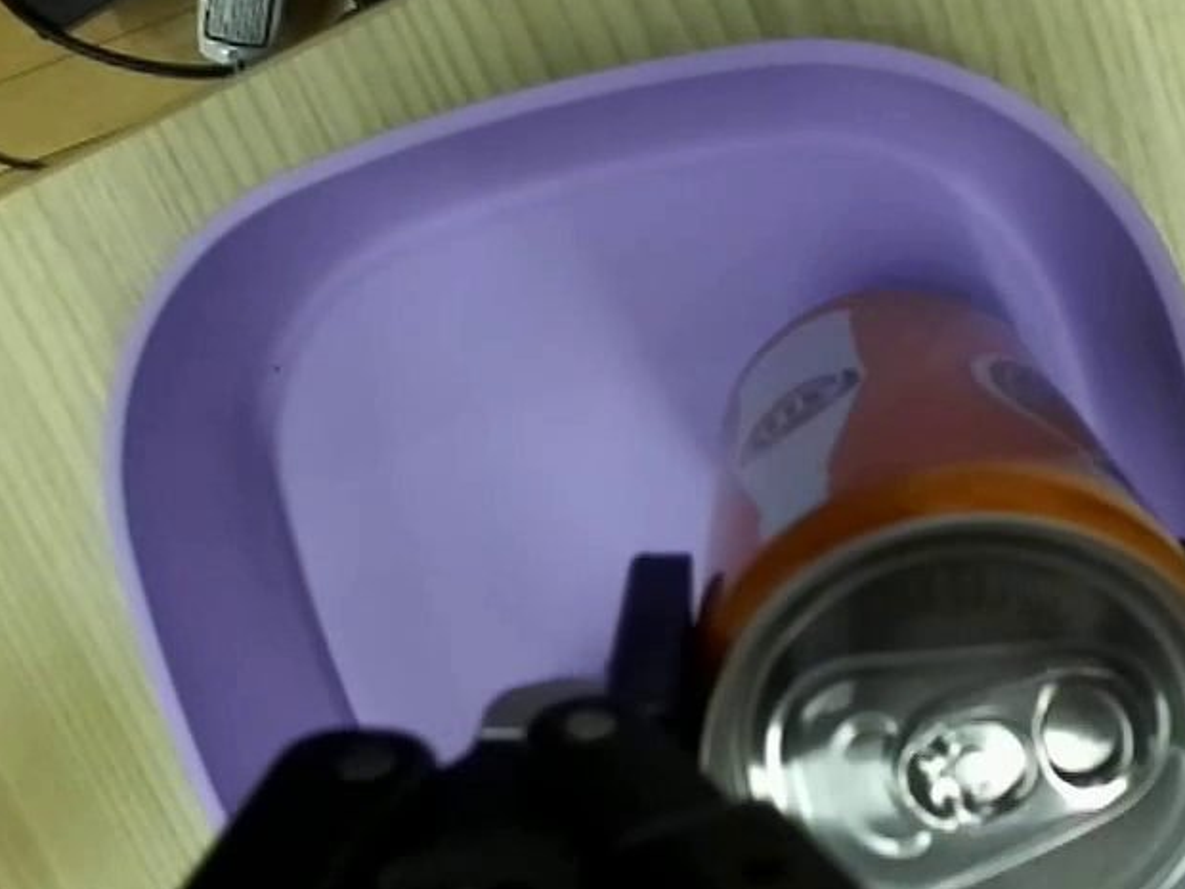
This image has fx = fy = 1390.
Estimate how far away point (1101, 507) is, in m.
0.14
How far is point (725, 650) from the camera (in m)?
0.14
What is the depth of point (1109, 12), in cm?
22.4
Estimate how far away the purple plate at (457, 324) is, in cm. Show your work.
Actual size ≈ 17.6 cm
Edge pixels: (114, 527), (1153, 234)
Apparent size = sqrt((1153 - 114)^2 + (527 - 234)^2) = 1080 px
Distance from the camera = focal length * actual size / apparent size = 1390 * 17.6 / 1080 = 22.7 cm
